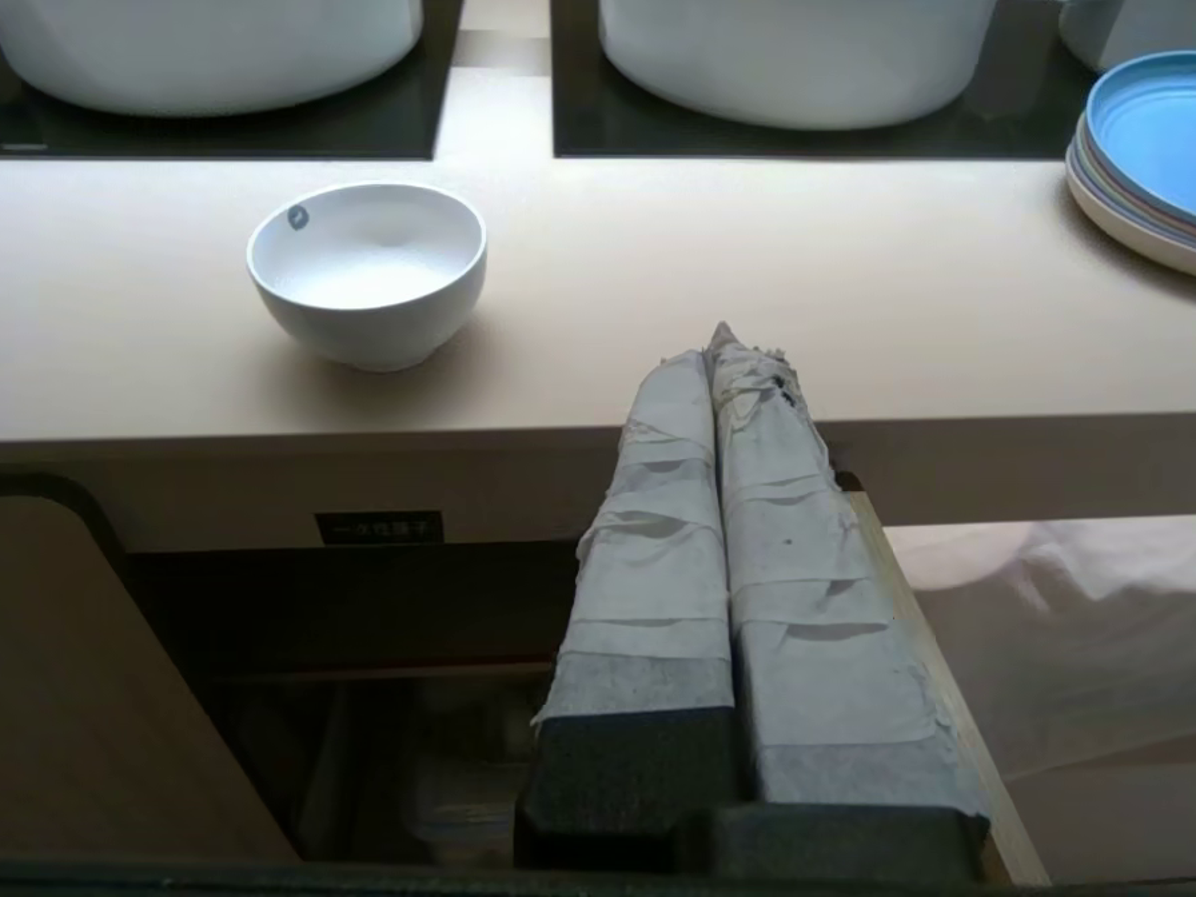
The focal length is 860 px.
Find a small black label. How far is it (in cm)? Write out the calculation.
Position in the image: (379, 526)
Edges: (319, 530), (442, 527)
Size in the image = sqrt((442 - 319)^2 + (530 - 527)^2) = 123 px
True size ≈ 5.9 cm
Distance = focal length * true size / size in the image = 860 * 5.9 / 123 = 41.3 cm
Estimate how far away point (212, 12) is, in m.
0.52
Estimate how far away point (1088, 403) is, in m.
0.42
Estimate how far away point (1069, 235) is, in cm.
53.2
